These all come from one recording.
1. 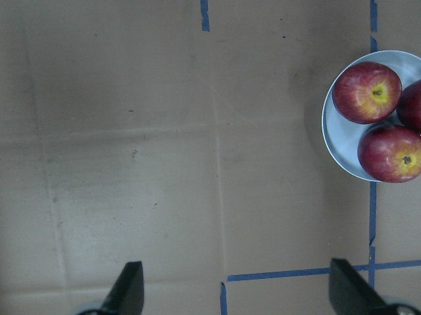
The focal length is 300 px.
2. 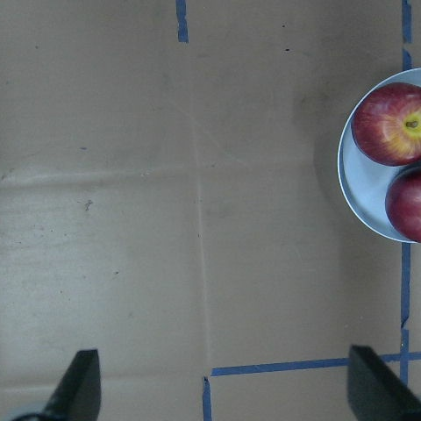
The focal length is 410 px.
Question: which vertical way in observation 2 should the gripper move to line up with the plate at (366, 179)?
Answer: up

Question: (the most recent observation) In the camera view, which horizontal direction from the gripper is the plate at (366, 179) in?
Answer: right

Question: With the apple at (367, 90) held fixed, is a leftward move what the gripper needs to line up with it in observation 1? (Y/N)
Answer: N

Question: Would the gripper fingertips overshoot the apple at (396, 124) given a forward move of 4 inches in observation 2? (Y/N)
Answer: N

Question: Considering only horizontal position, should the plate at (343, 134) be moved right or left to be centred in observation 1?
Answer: left

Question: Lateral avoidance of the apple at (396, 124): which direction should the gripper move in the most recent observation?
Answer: left

